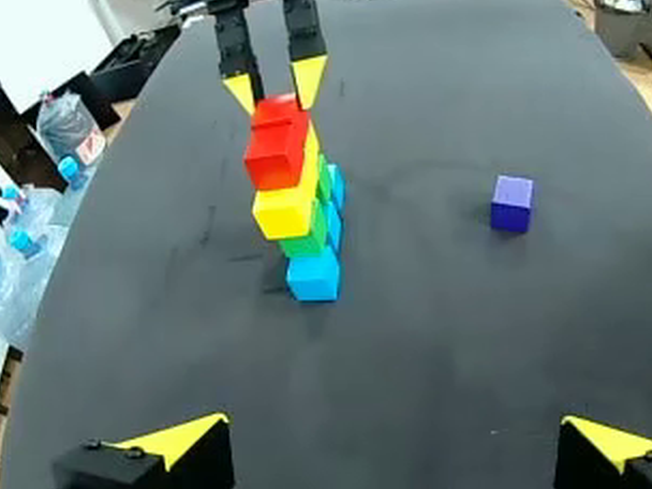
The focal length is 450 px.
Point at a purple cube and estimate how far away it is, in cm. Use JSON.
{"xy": [511, 206], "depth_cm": 33.1}
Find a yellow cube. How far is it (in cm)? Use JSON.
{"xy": [282, 211], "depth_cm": 28.2}
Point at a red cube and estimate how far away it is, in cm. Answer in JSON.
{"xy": [273, 157], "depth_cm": 26.6}
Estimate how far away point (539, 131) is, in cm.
41.8
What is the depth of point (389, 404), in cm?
28.6
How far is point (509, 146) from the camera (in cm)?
40.9
